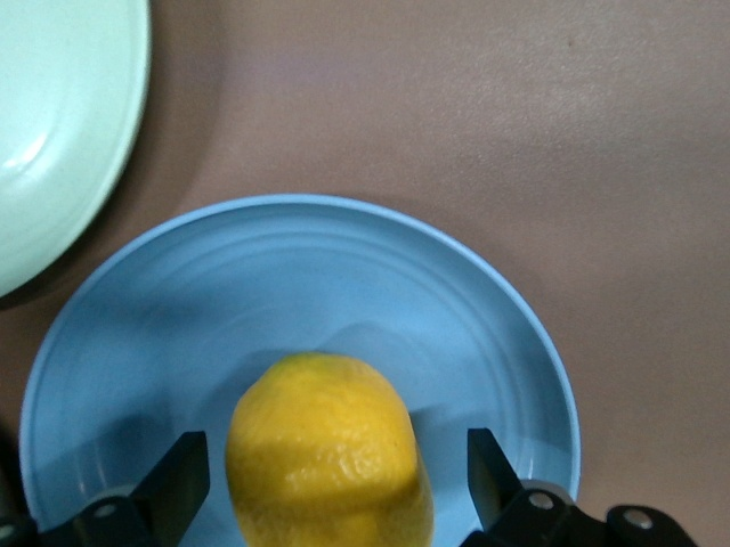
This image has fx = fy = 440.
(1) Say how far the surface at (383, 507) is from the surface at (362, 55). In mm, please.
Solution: ~144 mm
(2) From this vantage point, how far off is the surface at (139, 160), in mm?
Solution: ~157 mm
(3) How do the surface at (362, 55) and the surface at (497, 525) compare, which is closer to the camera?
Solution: the surface at (497, 525)
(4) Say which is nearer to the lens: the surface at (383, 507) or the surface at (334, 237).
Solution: the surface at (383, 507)
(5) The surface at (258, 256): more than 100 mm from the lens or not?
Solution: yes
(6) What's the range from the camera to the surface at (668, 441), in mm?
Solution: ~175 mm
